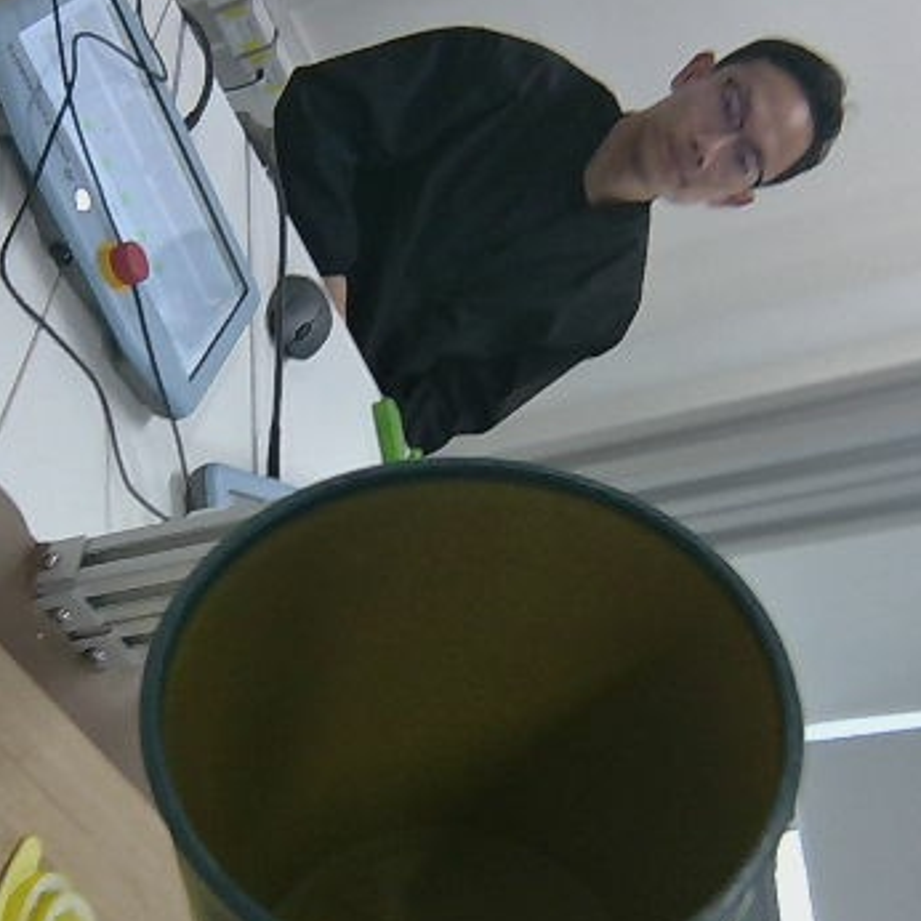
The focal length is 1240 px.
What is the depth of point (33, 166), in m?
0.791
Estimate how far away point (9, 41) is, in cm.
79.3
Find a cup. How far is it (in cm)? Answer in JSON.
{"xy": [472, 751], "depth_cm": 19.6}
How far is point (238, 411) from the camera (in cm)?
106.4
